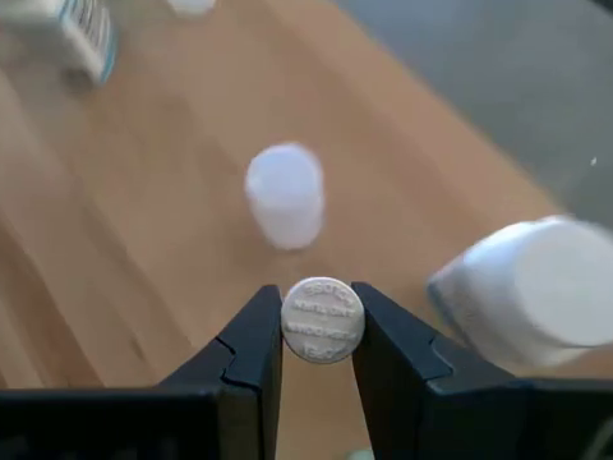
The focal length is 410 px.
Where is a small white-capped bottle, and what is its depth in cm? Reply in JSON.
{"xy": [322, 318], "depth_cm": 9.1}
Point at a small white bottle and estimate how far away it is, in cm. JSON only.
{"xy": [285, 192], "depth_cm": 16.9}
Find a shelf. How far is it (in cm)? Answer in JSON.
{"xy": [180, 166], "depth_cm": 24.3}
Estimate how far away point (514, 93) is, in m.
1.308
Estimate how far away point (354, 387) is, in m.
0.202
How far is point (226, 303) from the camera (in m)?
0.219
